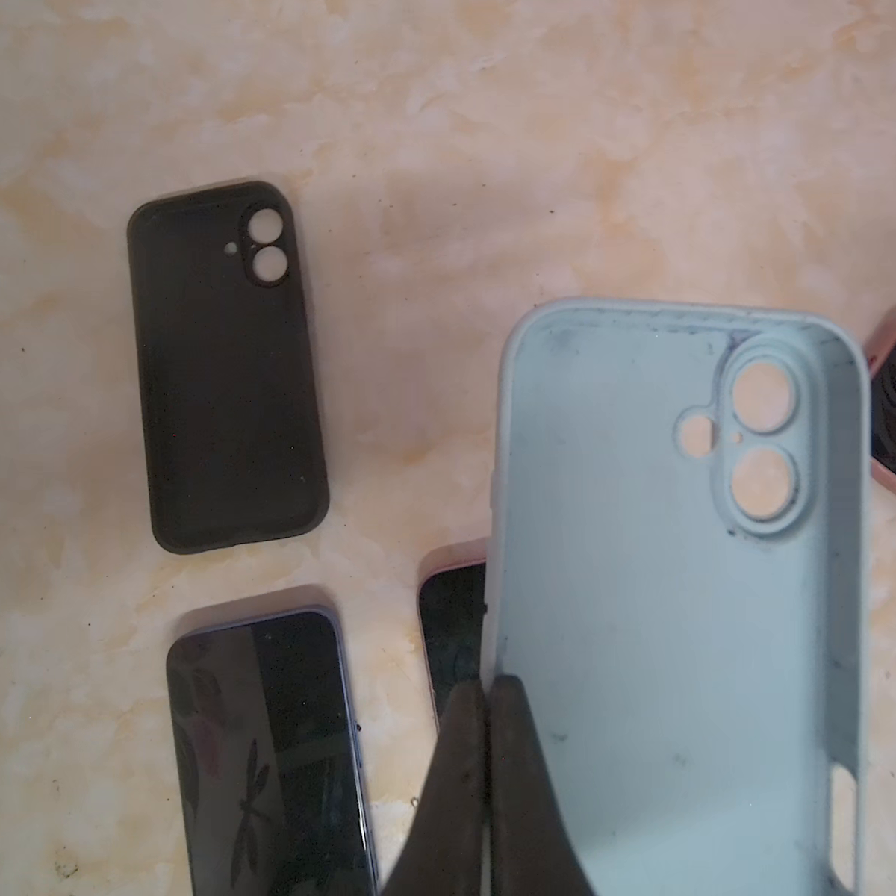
Which way does the light blue phone case at (675, 626) travel if it's shoved outward, away from the photo's middle, right or left? right
To hold on to the black case at (222, 331) for as long as possible while panning, which way should the camera go, right or left? left
